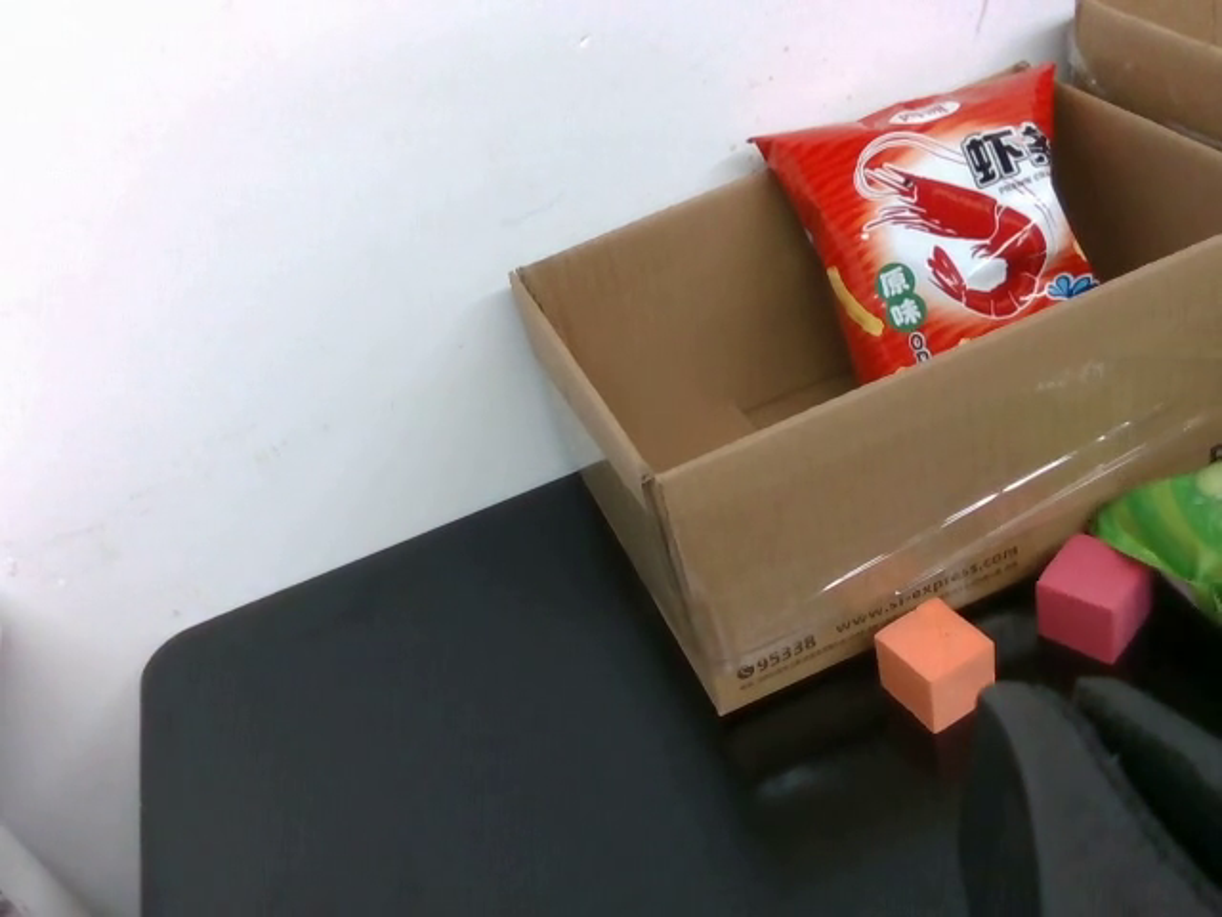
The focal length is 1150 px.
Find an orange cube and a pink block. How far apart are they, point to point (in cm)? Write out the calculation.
Orange cube: at (936, 660), depth ~ 49.9 cm
Pink block: at (1093, 593), depth ~ 51.7 cm
Difference across the image ~ 7.9 cm
Depth difference = 51.7 - 49.9 = 1.8 cm
Distance = sqrt(difference across the image**2 + depth difference**2) = sqrt(7.9**2 + 1.8**2) = 8.1 cm
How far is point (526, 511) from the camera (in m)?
0.701
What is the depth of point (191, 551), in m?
0.665
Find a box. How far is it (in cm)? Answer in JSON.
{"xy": [791, 507], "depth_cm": 47.3}
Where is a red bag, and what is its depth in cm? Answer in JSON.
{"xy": [927, 205], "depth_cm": 59.6}
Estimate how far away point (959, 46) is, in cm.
65.8
